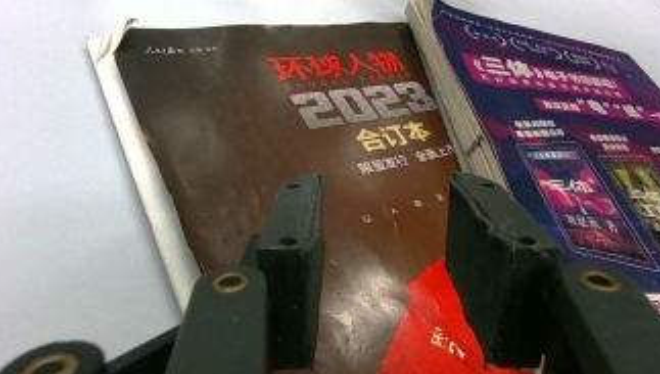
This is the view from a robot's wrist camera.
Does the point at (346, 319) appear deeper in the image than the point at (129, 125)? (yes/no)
no
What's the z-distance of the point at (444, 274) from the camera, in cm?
Somewhere near 16.2 cm.
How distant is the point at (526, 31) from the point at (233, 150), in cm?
I get 22.3 cm.
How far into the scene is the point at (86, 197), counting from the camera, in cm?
About 14.9 cm.
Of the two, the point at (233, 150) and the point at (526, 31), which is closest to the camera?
That's the point at (233, 150).
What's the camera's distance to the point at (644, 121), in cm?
About 25.2 cm.
